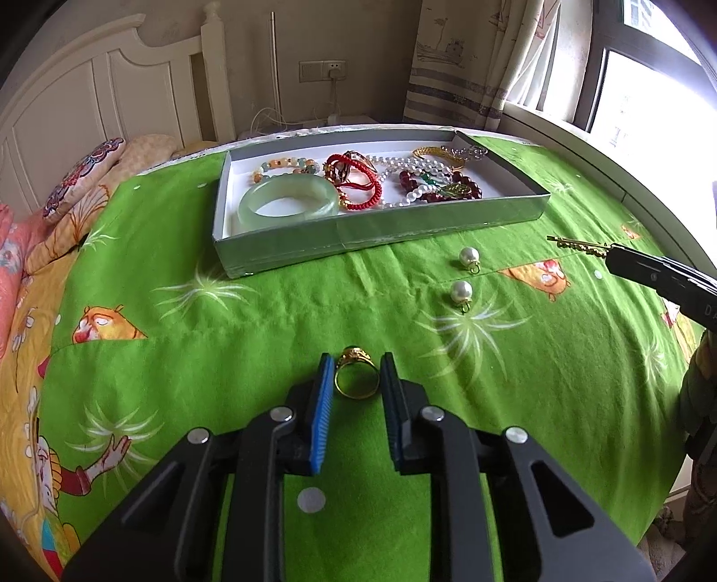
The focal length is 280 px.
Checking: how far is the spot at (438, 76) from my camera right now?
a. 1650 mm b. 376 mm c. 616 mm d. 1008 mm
c.
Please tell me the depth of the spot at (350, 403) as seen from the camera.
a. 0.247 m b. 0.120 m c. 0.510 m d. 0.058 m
b.
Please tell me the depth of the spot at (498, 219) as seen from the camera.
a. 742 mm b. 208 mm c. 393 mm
b.
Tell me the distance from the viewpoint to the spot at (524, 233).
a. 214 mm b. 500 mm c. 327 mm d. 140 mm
a.
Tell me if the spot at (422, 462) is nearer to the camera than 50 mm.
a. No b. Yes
a.
